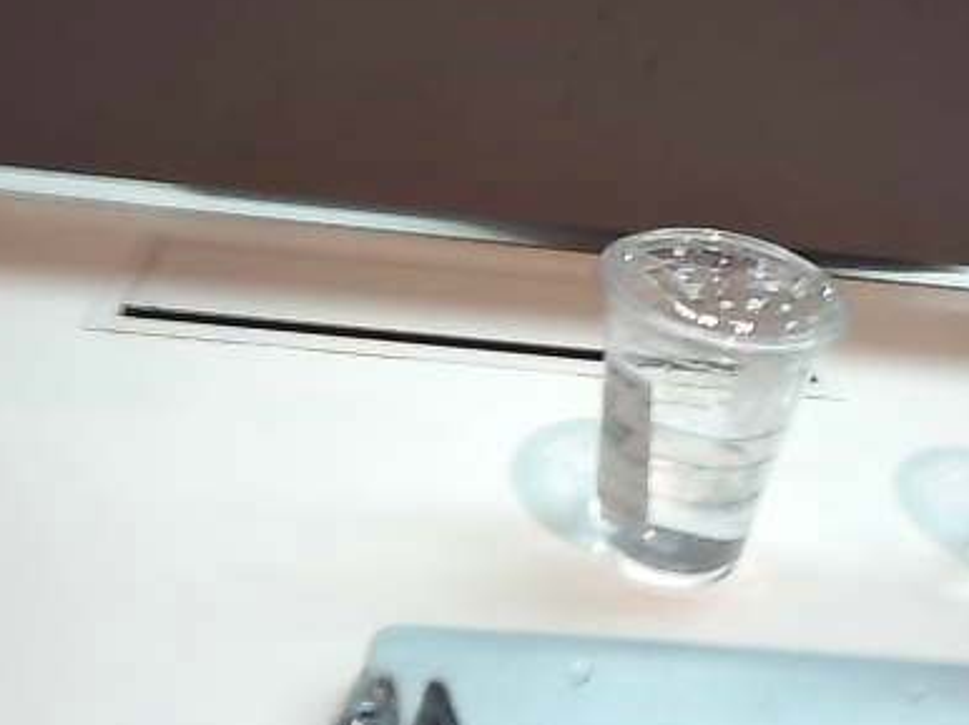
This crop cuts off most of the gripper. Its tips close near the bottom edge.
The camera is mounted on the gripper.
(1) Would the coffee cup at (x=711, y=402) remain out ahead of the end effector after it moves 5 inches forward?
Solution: Yes.
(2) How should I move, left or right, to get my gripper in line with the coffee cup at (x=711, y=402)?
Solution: right
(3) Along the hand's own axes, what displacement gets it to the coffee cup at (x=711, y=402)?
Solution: Right: 3.0 inches, down: 6.6 inches and forward: 10.9 inches.
